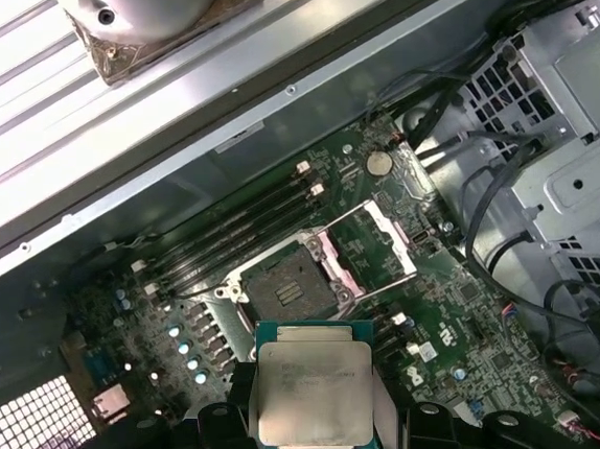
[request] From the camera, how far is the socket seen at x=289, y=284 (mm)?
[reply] 324 millimetres from the camera.
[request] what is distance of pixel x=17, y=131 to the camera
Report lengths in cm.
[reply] Approximately 35.7 centimetres.
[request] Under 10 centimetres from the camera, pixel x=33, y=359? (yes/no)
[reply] no
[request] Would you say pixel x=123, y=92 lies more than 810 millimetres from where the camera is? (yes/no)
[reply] no
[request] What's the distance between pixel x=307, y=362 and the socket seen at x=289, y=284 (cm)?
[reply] Straight line: 16.9 centimetres.
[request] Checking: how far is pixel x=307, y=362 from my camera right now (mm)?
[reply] 156 millimetres from the camera.
